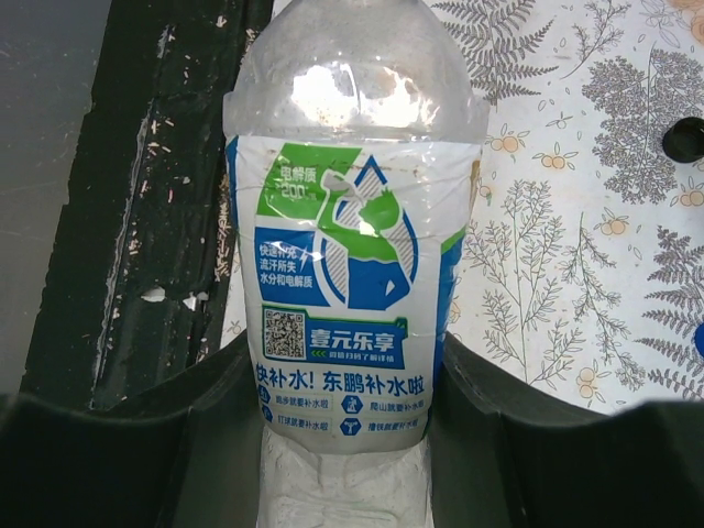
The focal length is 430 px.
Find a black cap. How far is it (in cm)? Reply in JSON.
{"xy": [683, 142], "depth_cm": 30.2}
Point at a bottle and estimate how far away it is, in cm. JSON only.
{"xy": [355, 120], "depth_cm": 8.6}
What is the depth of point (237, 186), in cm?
9.2
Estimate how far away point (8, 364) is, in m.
0.307
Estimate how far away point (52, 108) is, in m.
0.357
